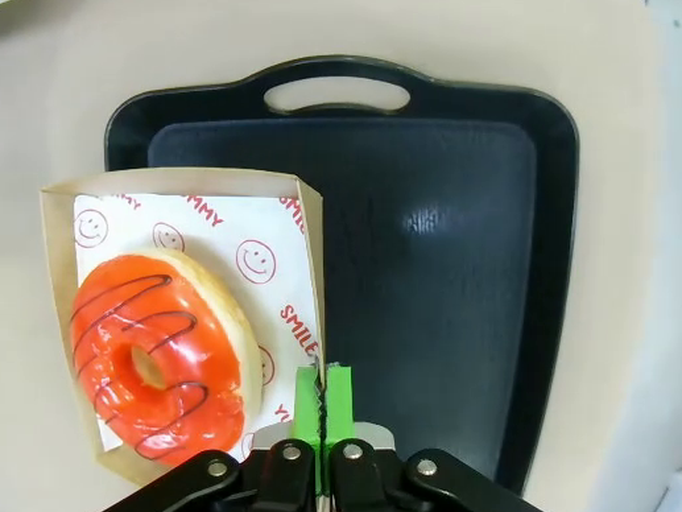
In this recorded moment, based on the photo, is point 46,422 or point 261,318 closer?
point 261,318

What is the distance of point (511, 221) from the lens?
0.290 m

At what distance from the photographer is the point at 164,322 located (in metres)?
0.159

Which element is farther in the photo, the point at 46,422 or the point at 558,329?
the point at 46,422

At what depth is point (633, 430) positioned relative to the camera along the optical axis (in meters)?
1.284

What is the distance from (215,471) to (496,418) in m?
0.276

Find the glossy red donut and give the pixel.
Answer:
(160, 352)

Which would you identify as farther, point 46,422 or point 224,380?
point 46,422

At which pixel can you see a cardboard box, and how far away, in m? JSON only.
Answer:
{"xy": [187, 201], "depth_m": 0.173}

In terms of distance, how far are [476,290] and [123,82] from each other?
0.891 feet

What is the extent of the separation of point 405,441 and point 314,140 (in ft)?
0.718

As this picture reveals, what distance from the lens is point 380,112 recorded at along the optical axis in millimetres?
277

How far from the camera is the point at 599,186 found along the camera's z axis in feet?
0.935

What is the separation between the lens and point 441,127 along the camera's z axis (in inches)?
11.02

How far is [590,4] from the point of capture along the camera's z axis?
25.7 cm

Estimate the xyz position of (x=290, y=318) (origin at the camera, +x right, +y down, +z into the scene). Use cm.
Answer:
(-1.8, 2.3, 17.4)

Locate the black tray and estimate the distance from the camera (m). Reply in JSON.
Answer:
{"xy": [432, 244], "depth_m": 0.295}

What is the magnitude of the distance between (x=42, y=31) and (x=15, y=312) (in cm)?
22.5

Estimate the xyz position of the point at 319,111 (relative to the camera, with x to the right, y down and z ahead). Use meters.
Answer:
(-0.012, -0.087, 0.279)

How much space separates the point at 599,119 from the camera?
0.901ft
